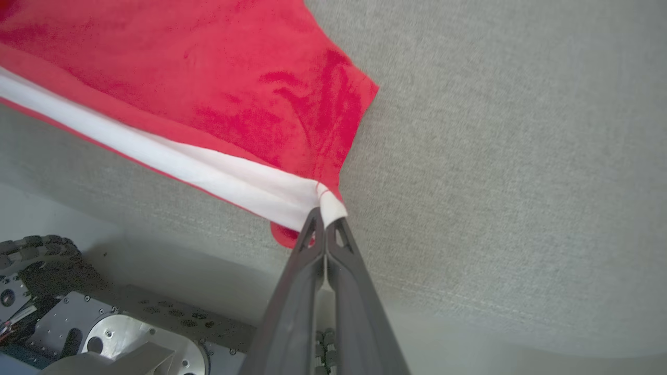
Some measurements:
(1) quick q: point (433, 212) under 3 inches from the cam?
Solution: No
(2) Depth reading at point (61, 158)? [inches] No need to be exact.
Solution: It's roughly 7 inches from the lens.
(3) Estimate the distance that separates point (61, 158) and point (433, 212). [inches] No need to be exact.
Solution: It comes to 10 inches.
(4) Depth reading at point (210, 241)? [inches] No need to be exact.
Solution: Point (210, 241) sits about 7 inches away.
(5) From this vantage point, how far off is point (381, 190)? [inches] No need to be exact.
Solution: The camera is 7 inches from point (381, 190).
